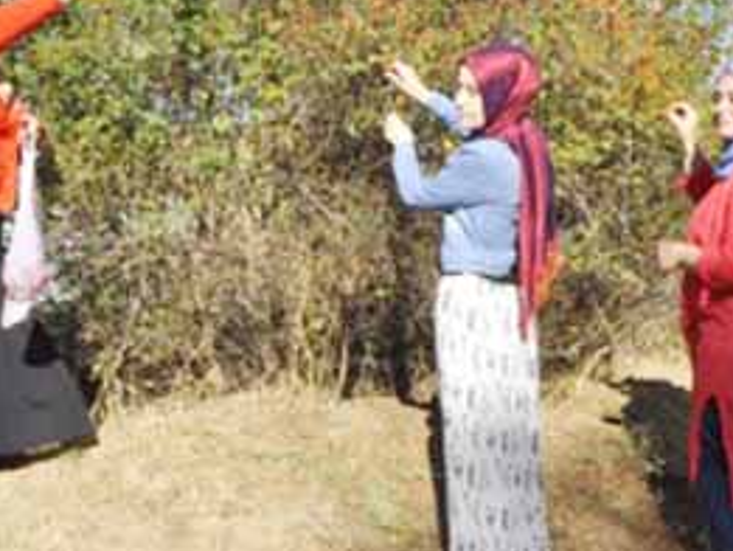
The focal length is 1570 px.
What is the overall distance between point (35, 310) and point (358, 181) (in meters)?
1.43

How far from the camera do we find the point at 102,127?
20.1ft

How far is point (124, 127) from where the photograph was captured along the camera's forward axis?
6.16m

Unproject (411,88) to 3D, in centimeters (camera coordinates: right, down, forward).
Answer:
(14, -58, 487)

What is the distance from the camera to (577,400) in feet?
24.2

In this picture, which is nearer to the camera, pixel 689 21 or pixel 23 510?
pixel 23 510

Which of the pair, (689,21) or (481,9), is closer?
(481,9)

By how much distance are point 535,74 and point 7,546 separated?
2392 millimetres

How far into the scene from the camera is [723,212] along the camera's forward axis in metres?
4.99

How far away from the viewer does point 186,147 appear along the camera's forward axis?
6139 millimetres

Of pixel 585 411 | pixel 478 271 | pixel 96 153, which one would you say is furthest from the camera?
pixel 585 411

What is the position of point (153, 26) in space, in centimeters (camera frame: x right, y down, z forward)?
(-83, -97, 607)

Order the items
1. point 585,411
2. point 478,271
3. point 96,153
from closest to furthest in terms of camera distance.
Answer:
point 478,271
point 96,153
point 585,411

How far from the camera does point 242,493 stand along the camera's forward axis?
5.89 metres

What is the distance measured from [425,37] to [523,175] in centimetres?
128

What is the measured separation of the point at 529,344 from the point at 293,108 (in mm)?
1684

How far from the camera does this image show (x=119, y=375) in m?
6.88

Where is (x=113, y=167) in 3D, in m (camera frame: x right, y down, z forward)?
(-1.00, -0.43, 6.14)

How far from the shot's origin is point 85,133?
19.8ft

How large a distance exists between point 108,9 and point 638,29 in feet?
7.58

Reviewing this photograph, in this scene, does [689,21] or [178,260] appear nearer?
[178,260]

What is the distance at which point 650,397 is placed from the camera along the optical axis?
758 centimetres

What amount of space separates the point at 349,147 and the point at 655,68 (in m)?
1.31
